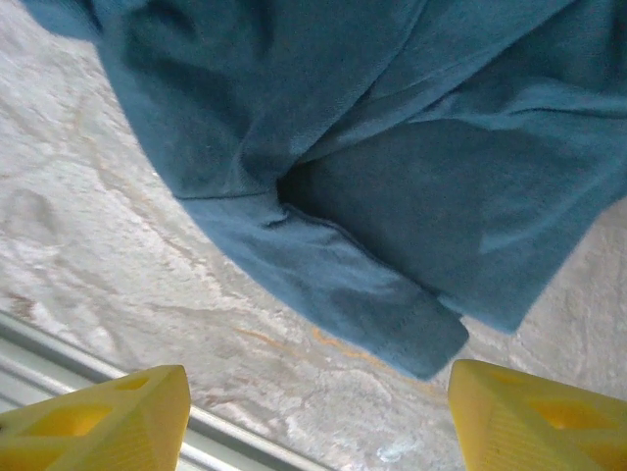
<question>With 3.8cm more along my pointing direction, would I still be short of the blue cloth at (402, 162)? Format: JSON</question>
<answer>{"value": true}</answer>
<question>how much do i slide the jaws over and up or down so they're lined up on the blue cloth
In cm, please. No need to be exact. Format: JSON Positive means right and down.</question>
<answer>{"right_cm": 3, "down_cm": -4}</answer>
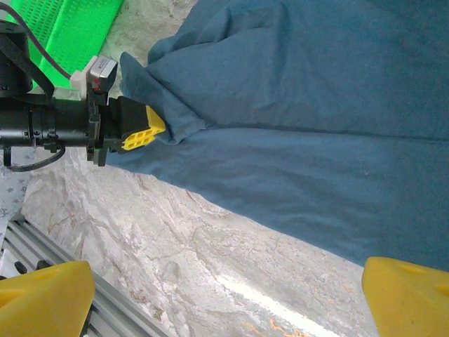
<question>With 9.3cm more along my pointing direction, would I still be short of the blue cloth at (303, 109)? Format: JSON</question>
<answer>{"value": true}</answer>
<question>how much do i slide the jaws over and up or down so they're lined up on the blue cloth
In cm, please. No need to be exact. Format: JSON Count right and down as positive.</question>
<answer>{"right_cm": 8, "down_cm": 0}</answer>
